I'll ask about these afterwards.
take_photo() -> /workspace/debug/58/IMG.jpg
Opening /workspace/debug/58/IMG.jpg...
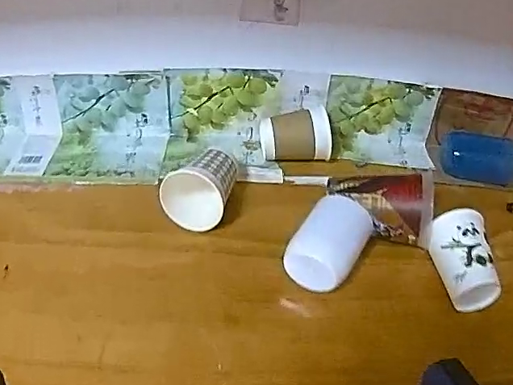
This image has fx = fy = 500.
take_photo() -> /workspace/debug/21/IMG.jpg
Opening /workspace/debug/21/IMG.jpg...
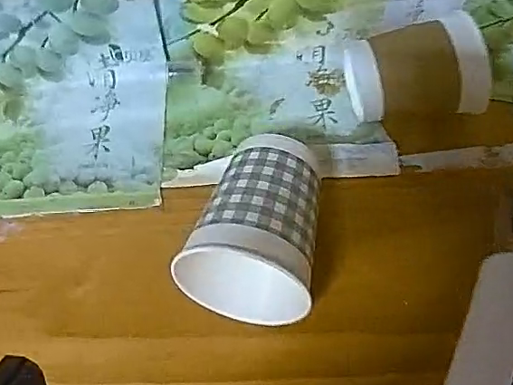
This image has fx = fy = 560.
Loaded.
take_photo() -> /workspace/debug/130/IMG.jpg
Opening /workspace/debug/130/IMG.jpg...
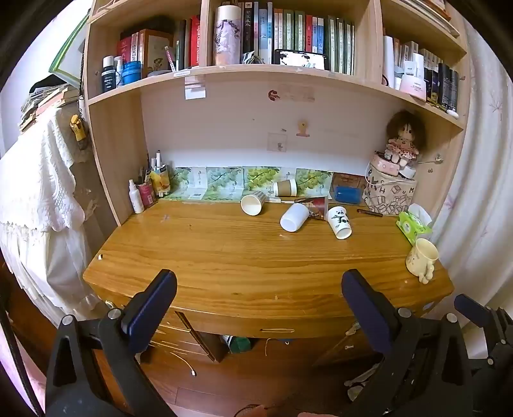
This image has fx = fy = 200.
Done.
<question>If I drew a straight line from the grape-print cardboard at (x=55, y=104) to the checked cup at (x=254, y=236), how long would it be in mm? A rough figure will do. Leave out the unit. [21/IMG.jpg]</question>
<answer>207</answer>
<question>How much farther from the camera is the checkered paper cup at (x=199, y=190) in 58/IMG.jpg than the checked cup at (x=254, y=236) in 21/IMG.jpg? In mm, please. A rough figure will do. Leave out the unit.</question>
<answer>256</answer>
